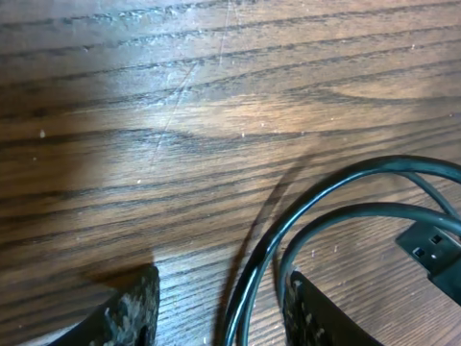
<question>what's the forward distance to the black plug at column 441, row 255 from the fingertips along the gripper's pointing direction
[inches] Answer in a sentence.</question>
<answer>To be level with the black plug at column 441, row 255, the gripper must still advance 1.1 in.</answer>
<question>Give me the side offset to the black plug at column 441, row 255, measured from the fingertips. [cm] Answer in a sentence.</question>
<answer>Compared with the fingertips, the black plug at column 441, row 255 sits off to the side by 8.9 cm to the right.</answer>
